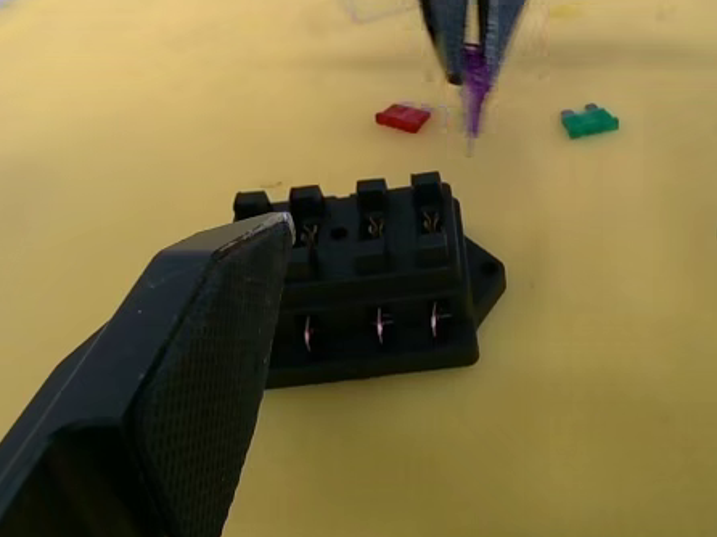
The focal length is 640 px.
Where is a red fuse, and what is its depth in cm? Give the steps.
Location: (402, 119)
Edge pixels: (380, 112), (424, 122)
Apparent size = sqrt((424 - 380)^2 + (122 - 112)^2) = 45 px
True size ≈ 1.8 cm
Distance = focal length * true size / apparent size = 640 * 1.8 / 45 = 25.6 cm
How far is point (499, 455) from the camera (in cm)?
13.8
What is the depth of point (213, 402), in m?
0.070
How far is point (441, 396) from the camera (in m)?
0.152
